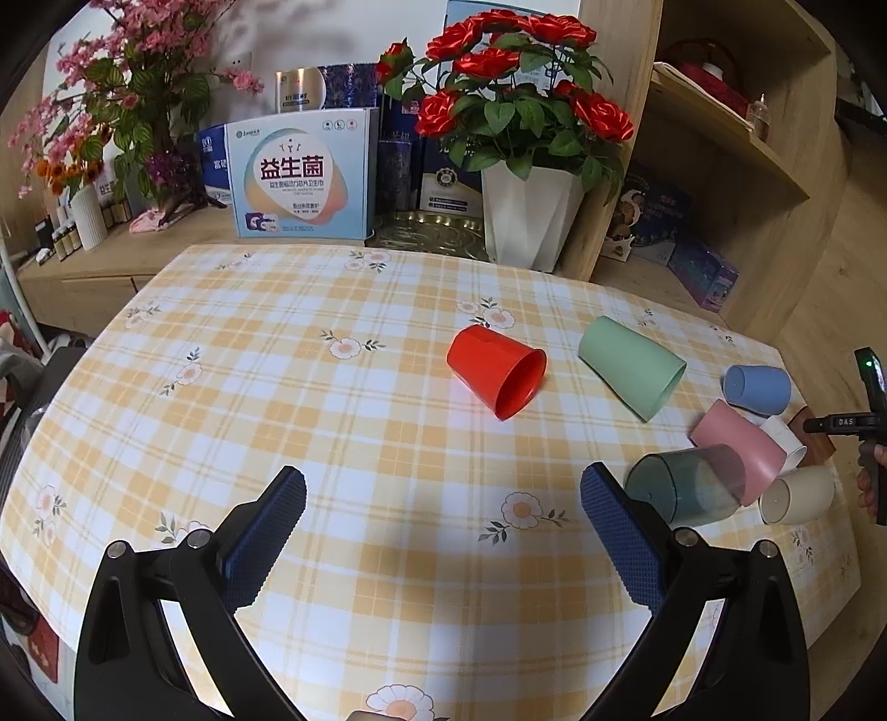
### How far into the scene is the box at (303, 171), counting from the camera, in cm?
46.9 cm

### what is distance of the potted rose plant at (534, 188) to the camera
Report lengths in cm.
39.9 cm

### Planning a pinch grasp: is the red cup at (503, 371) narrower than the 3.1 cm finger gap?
nope

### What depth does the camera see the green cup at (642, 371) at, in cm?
27.8 cm

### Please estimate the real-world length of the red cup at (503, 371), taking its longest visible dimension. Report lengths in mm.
87 mm

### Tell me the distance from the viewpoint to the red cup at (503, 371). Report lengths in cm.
25.1 cm

